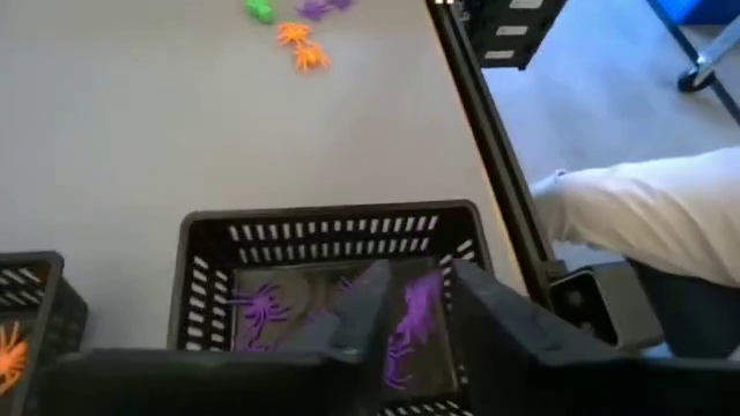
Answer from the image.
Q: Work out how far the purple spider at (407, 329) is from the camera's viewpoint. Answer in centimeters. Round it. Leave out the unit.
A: 23
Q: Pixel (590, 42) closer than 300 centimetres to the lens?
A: Yes.
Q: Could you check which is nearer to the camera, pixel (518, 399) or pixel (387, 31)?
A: pixel (518, 399)
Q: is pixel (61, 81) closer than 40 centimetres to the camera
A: Yes.
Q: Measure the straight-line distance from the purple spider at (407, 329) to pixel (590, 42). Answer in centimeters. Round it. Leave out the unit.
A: 203
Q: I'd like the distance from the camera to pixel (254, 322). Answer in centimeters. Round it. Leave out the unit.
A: 22
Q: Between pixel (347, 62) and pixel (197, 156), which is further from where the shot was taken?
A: pixel (347, 62)
